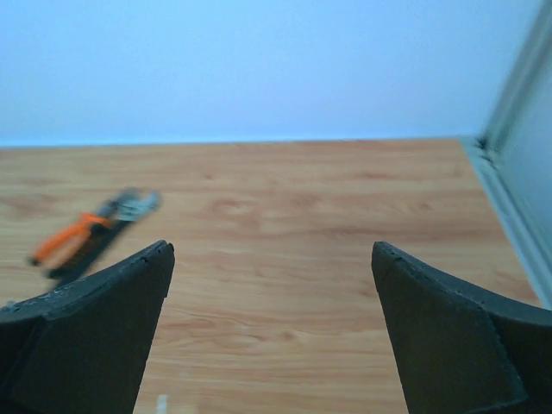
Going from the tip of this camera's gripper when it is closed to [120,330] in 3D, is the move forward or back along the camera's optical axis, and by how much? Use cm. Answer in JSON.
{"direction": "back", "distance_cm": 4.8}

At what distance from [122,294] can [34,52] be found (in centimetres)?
59.1

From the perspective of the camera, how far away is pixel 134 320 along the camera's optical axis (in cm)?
11.1

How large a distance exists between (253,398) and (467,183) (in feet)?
1.298

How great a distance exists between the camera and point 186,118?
58.4cm

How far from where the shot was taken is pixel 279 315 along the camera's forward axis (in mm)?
360

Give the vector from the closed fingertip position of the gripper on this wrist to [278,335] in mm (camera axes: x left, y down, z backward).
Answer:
(-11, 116, -196)

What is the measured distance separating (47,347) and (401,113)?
22.54 inches

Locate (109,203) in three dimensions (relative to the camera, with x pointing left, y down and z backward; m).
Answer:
(0.235, -0.002, -0.477)

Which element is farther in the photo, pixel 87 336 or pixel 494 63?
pixel 494 63

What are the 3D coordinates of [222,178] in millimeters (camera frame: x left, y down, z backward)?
(78, -41, -521)

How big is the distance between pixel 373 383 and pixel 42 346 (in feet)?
1.013

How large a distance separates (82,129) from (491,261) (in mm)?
683

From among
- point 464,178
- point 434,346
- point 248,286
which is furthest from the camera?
point 464,178

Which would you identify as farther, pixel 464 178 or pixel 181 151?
pixel 181 151

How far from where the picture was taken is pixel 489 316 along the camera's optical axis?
70 millimetres

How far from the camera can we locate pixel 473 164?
1.680ft

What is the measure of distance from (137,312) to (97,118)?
1.930 feet

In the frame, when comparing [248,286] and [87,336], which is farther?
[248,286]

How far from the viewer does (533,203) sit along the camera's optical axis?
0.478m

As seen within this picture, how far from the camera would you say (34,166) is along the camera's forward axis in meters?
0.584

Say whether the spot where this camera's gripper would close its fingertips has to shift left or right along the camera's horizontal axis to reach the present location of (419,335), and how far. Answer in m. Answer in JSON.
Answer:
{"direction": "right", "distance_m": 0.051}

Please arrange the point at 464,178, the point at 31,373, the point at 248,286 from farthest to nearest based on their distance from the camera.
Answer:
the point at 464,178 > the point at 248,286 > the point at 31,373

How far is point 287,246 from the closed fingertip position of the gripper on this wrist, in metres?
0.276

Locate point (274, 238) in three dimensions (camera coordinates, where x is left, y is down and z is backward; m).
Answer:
(-0.001, 0.043, -0.432)

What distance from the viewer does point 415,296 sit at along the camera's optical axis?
0.347 feet

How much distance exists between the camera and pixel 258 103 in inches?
21.81
